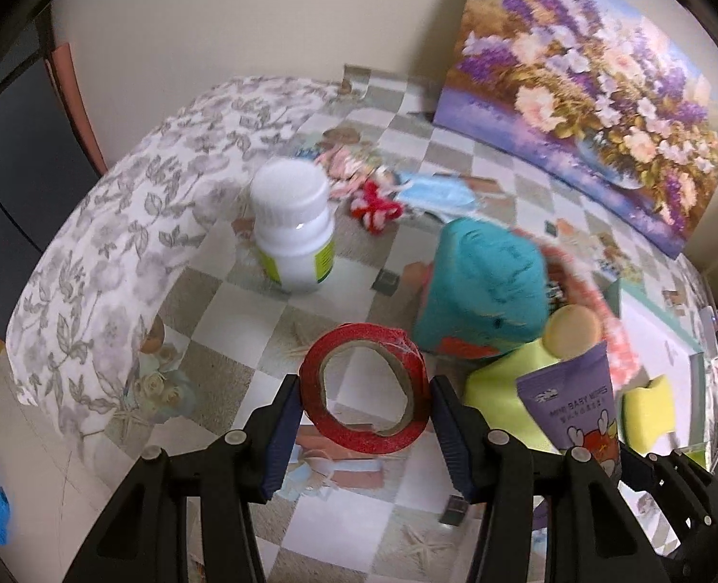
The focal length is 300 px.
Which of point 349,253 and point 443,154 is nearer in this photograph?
point 349,253

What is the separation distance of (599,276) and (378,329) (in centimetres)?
35.4

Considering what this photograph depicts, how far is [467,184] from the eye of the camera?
1.118ft

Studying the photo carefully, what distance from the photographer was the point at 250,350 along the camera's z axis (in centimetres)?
22.2

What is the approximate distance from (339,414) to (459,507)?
123mm

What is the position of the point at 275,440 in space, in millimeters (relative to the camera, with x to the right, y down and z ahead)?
(-27, 46, 81)

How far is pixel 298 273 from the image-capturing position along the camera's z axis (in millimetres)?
216

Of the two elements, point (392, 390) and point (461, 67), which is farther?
point (461, 67)

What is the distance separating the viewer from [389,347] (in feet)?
0.395

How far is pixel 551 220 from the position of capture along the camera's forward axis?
1.076ft

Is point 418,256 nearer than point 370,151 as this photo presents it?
Yes

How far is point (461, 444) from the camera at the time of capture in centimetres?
7.7

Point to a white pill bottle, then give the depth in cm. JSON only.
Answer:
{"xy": [293, 231], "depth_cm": 18.1}

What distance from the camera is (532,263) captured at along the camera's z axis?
174 mm

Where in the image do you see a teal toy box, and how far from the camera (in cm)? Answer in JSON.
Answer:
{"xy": [485, 284], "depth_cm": 16.5}

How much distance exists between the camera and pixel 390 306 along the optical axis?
251mm

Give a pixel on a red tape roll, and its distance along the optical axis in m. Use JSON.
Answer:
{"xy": [365, 389], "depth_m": 0.215}

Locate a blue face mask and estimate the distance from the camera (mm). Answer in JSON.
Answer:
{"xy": [437, 193], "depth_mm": 297}

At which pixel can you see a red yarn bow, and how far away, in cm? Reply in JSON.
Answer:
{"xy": [377, 209], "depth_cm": 27.4}

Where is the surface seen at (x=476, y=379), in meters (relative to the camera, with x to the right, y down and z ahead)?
(0.093, 0.068, 0.210)

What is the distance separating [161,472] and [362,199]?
27.1 centimetres

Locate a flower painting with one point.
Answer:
(595, 87)

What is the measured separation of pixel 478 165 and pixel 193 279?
1.262ft
